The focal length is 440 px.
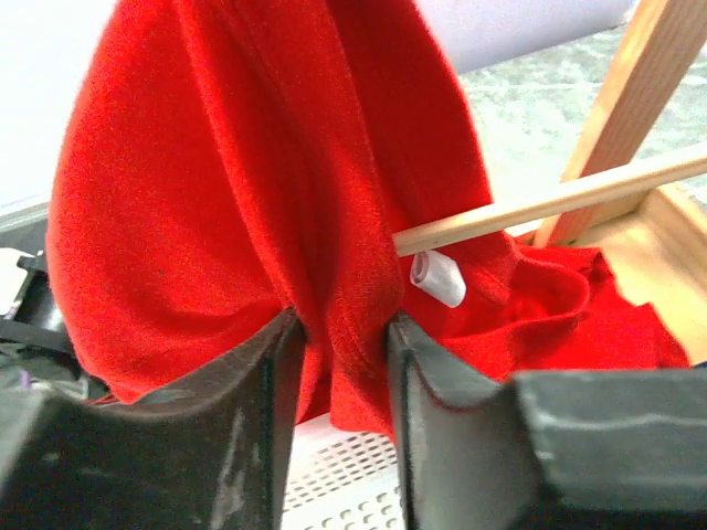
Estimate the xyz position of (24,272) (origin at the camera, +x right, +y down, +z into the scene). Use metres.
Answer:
(-0.237, 0.007, 0.302)

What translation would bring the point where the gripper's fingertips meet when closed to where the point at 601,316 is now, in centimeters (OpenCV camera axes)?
(19.2, 2.6, 19.0)

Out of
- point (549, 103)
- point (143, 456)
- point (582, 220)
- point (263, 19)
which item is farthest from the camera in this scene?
point (549, 103)

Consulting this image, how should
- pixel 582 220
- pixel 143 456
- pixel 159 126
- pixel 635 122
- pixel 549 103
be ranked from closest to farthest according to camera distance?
pixel 143 456
pixel 159 126
pixel 635 122
pixel 582 220
pixel 549 103

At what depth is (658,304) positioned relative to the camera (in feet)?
1.308

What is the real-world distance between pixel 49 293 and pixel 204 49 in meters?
0.288

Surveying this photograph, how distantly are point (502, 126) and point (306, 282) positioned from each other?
47.8cm

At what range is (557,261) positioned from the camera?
38.0cm

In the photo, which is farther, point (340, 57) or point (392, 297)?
point (392, 297)

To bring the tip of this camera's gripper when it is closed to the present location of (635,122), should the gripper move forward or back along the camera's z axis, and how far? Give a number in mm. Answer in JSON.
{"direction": "forward", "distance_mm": 131}

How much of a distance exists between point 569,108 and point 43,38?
1.957 ft

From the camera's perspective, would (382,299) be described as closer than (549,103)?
Yes

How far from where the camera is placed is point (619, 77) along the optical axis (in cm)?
24.6

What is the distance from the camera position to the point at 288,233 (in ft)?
0.427

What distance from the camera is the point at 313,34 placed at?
99 mm

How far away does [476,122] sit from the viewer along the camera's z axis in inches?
21.53

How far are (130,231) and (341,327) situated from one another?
2.85 inches

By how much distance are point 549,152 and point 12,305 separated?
531mm

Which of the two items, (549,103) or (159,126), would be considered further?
(549,103)

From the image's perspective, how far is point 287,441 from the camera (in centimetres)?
12.1

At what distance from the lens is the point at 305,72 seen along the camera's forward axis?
0.103 m

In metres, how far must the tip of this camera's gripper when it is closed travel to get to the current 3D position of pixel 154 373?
0.077

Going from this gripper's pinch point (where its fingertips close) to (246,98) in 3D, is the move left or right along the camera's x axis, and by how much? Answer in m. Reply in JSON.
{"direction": "left", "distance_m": 0.025}

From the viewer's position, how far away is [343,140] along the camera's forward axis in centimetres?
11.1

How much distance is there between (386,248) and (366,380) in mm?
49

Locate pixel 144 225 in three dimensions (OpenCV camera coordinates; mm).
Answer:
(-69, -11, 136)

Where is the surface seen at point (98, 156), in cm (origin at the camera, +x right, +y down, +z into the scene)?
(-7.1, -2.9, 11.7)
